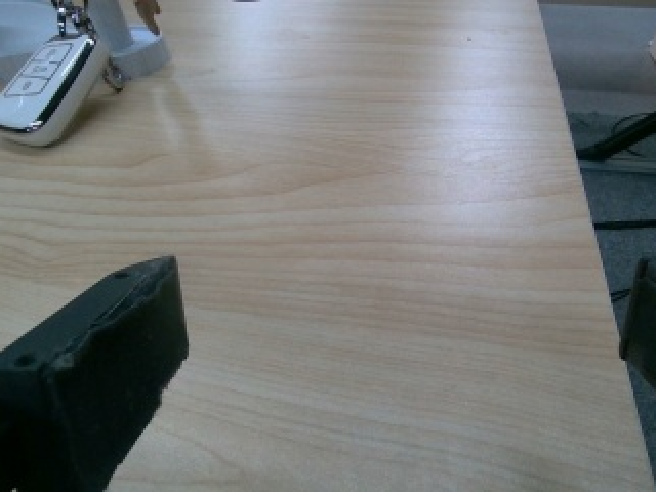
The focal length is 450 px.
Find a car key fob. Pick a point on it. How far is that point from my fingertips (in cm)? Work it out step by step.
Where the fingertips would meet: at (401, 271), depth ≈ 11.2 cm
Car key fob: at (33, 109), depth ≈ 21.7 cm
Ahead = object depth - fingertip depth = 21.7 - 11.2 = 10.5 cm
Right of the fingertips ≈ -17.2 cm
Down from the fingertips ≈ -7.3 cm
Total distance = √(ahead² + right² + down²) = √(10.5² + (-17.2)² + (-7.3)²) = 21.4 cm
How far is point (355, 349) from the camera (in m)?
0.140
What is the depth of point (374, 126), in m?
0.234
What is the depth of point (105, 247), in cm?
17.5
